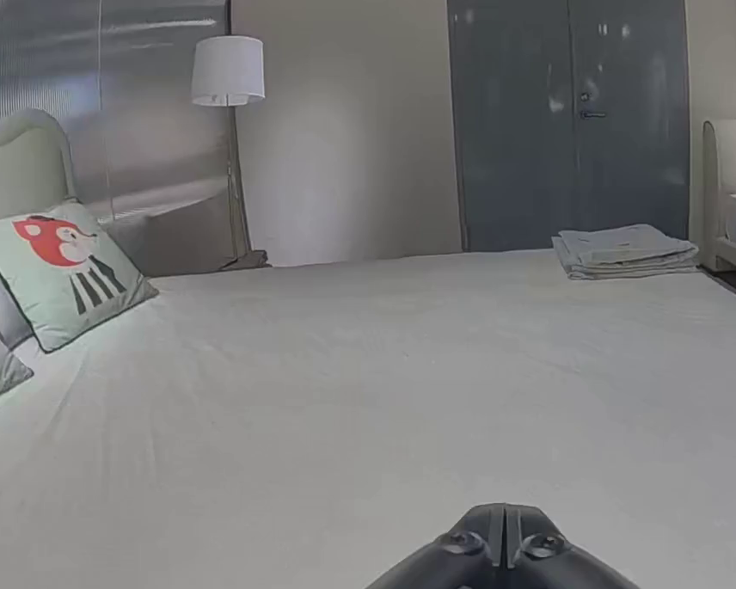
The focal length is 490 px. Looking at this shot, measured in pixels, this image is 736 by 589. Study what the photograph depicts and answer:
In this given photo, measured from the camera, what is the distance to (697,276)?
0.871 m

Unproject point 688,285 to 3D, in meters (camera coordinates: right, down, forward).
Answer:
(0.640, -0.019, 0.835)

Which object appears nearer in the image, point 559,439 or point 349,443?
point 559,439

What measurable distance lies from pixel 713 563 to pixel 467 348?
19.13 inches

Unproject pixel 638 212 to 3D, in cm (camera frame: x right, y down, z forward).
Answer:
(162.4, -51.7, 262.6)

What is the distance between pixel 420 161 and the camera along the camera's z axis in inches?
112.06

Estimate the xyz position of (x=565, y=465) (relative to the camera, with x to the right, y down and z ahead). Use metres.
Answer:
(0.182, 0.167, 0.422)

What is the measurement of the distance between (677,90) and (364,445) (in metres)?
2.934

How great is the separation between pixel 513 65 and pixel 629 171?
955mm

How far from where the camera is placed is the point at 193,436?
1.949 feet

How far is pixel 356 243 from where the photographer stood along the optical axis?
307.1 centimetres

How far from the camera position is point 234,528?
16.51 inches

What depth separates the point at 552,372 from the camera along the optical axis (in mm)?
601

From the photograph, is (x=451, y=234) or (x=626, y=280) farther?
(x=451, y=234)

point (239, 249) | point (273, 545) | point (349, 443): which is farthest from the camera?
point (239, 249)

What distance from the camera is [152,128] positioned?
2.238 m

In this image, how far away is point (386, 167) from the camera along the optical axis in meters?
2.898

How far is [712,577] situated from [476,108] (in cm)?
279.0

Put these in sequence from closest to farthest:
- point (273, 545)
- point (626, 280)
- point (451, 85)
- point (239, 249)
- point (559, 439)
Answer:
point (273, 545), point (559, 439), point (626, 280), point (451, 85), point (239, 249)

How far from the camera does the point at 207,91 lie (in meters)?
2.192

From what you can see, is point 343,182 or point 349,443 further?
point 343,182

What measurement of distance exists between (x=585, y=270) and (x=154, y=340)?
92.4cm

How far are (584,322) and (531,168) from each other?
2.203 meters
